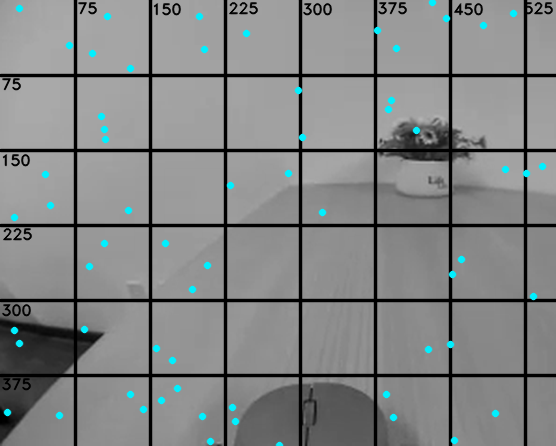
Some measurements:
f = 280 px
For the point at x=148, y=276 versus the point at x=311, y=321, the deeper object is the point at x=148, y=276.
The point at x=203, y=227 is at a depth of 99.6 centimetres.
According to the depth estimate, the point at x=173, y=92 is 87.7 centimetres from the camera.
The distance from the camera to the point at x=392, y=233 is 38.5 centimetres.
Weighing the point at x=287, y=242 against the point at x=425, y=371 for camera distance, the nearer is the point at x=425, y=371.
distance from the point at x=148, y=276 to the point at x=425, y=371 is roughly 119.3 centimetres
